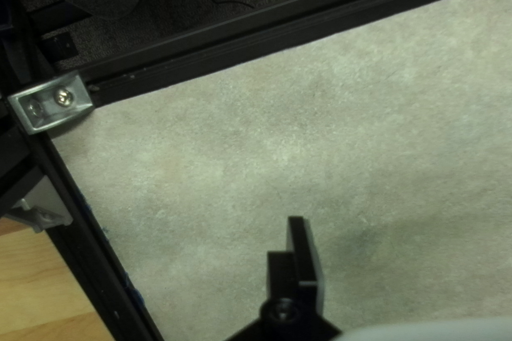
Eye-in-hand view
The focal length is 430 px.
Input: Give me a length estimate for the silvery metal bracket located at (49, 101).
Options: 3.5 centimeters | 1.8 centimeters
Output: 3.5 centimeters
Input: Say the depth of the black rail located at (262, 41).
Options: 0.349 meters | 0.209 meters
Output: 0.209 meters
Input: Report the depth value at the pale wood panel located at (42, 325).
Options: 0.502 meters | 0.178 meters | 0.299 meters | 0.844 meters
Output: 0.299 meters
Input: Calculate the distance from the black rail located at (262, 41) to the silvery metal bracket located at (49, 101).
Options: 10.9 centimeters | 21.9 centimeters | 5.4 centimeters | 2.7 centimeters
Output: 10.9 centimeters
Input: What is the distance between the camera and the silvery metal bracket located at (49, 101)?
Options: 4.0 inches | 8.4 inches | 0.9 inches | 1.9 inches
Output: 8.4 inches
